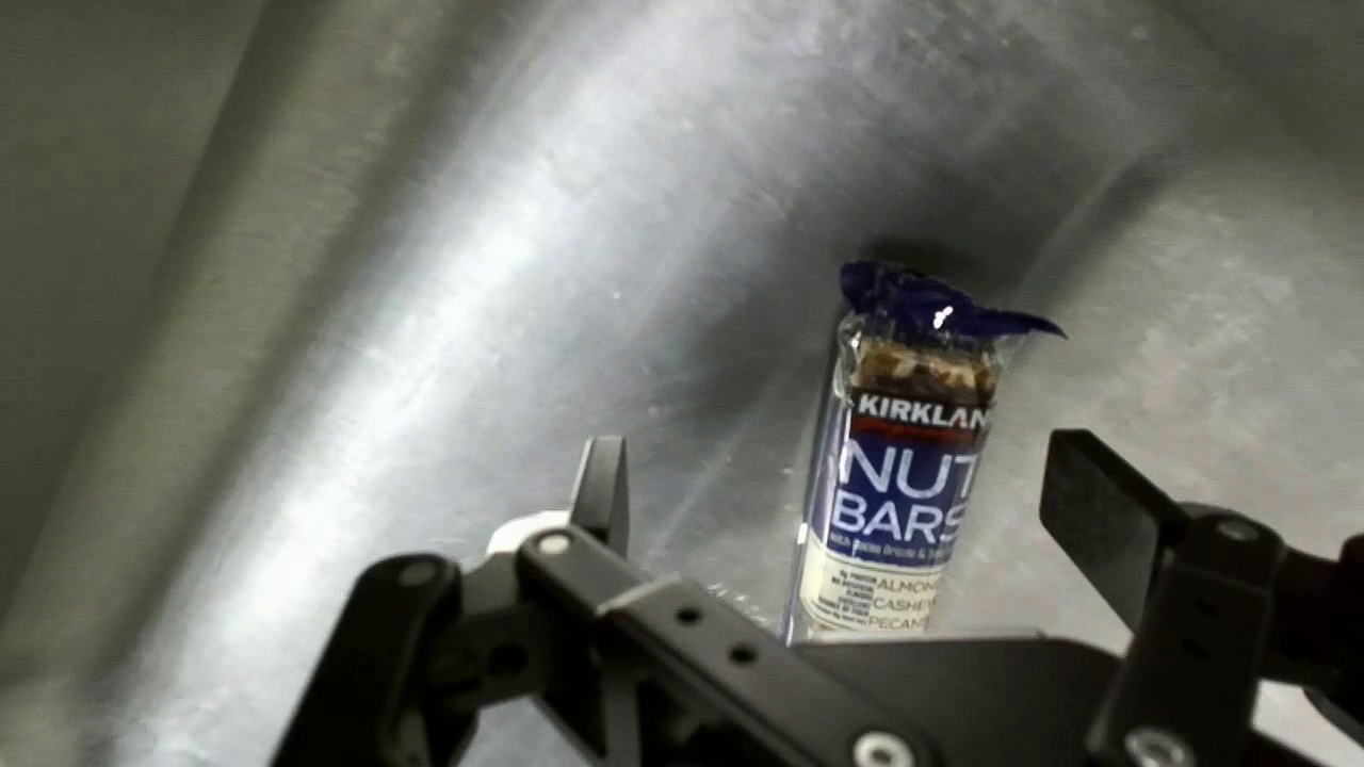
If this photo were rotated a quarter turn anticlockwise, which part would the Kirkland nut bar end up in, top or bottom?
Top.

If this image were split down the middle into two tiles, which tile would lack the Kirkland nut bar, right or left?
Left.

